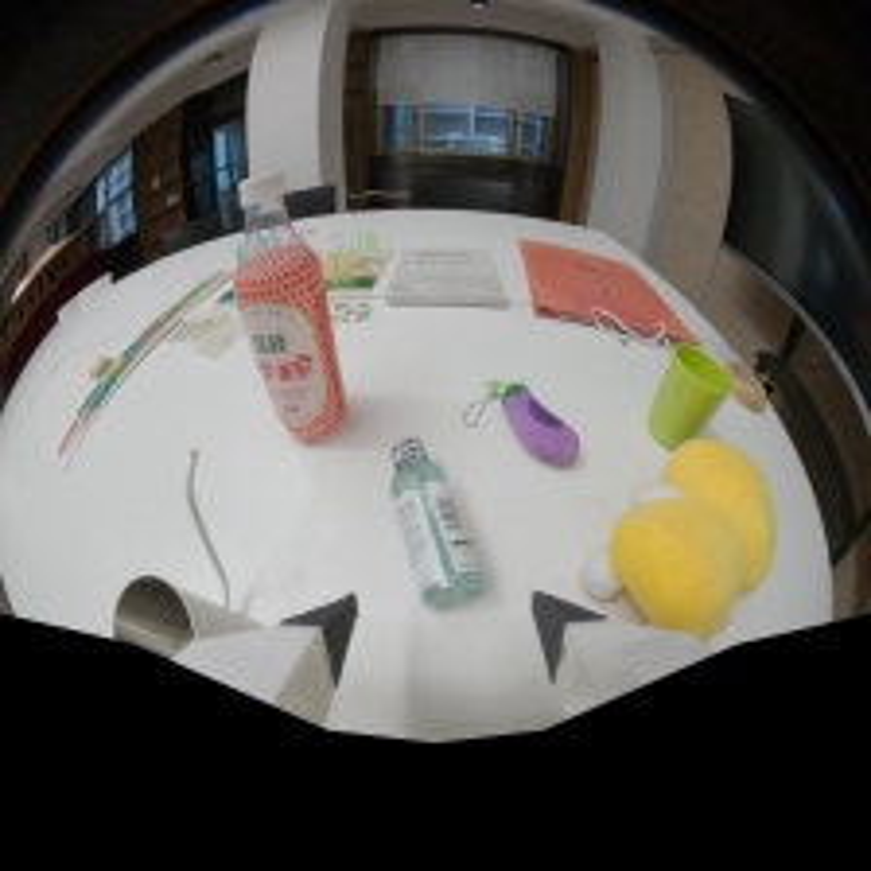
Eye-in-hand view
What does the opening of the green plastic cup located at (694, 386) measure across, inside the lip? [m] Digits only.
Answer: 0.065
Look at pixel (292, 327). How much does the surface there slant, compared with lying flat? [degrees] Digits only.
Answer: 90
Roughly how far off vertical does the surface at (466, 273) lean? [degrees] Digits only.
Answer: 90
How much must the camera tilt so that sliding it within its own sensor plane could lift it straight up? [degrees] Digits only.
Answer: 49
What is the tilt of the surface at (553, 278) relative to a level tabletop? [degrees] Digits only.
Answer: 0
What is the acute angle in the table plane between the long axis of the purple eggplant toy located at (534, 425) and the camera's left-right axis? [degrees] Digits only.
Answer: 64
